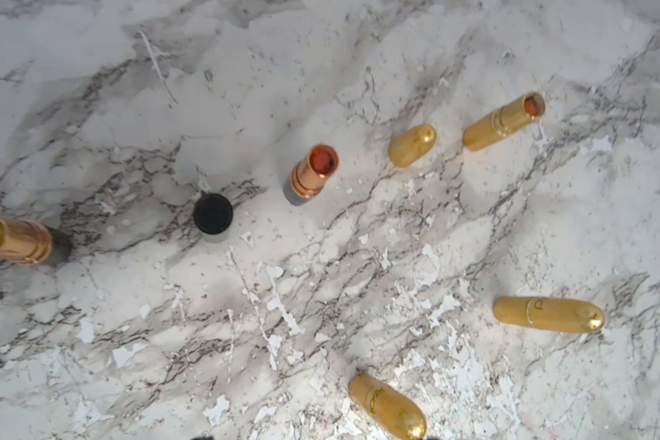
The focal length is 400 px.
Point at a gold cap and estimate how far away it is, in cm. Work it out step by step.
Position in the image: (414, 144)
Endpoints: (390, 160), (435, 129)
Apparent span = √((435 - 390)² + (160 - 129)²) = 55 px
True span ≈ 3.5 cm
Distance = focal length × true span / apparent span = 400 × 3.5 / 55 = 25.5 cm
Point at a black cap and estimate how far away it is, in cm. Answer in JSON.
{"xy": [218, 203], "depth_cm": 19.6}
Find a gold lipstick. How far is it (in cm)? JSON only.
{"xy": [508, 119], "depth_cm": 24.2}
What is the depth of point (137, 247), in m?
0.228
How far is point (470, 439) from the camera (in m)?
0.263
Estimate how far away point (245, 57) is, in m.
0.254
